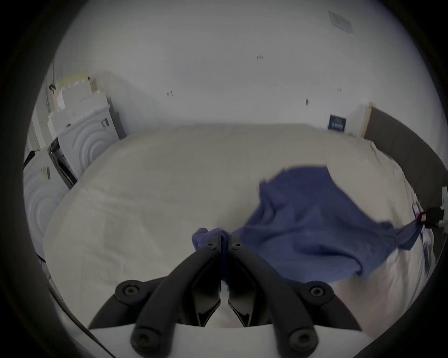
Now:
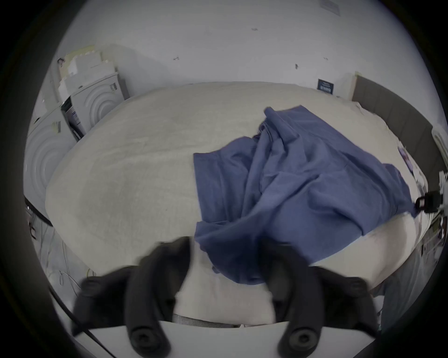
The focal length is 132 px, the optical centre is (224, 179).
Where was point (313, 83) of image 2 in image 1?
[324, 121]
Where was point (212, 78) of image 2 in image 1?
[210, 118]
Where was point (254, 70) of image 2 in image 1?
[258, 108]
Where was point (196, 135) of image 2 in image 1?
hidden
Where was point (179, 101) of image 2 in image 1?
[161, 178]
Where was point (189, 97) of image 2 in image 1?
[175, 168]
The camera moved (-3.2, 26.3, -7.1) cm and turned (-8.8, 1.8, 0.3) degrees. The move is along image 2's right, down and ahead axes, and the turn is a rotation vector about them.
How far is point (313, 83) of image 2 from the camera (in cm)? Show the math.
Same point in image 1: (324, 121)
Lens distortion: too large to triangulate
Depth ≈ 76.6 cm
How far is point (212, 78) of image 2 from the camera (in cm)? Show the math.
Same point in image 1: (210, 118)
Lens distortion: too large to triangulate
Depth ≈ 88.6 cm
